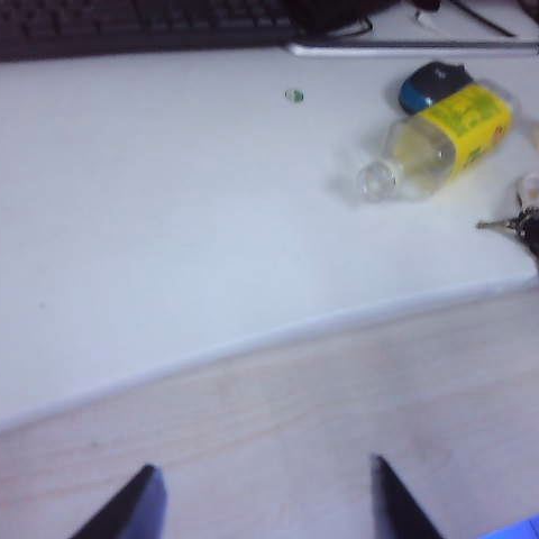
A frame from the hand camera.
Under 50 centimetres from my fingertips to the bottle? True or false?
true
